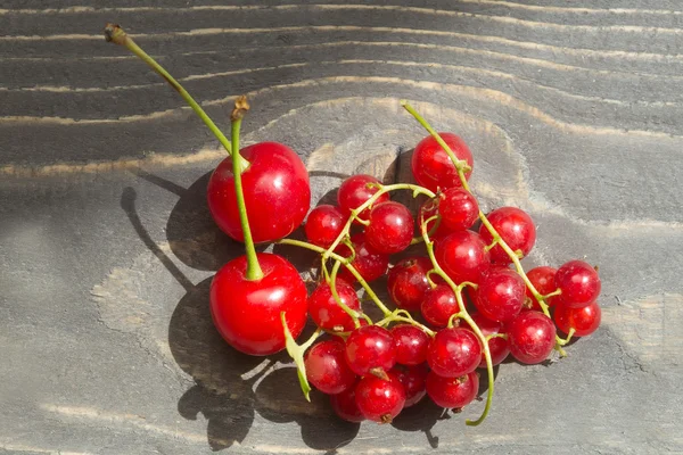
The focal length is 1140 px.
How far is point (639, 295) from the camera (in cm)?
24.5
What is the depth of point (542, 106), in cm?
24.7
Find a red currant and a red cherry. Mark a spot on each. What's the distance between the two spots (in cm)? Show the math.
Red currant: pixel (439, 162), depth ≈ 23.0 cm
Red cherry: pixel (262, 192), depth ≈ 22.3 cm
Difference in the image plane ≈ 3.6 cm
Depth difference = 23.0 - 22.3 = 0.7 cm
Distance = sqrt(difference in the image plane^2 + depth difference^2) = sqrt(3.6^2 + 0.7^2) = 3.7 cm
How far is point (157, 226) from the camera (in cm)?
24.0
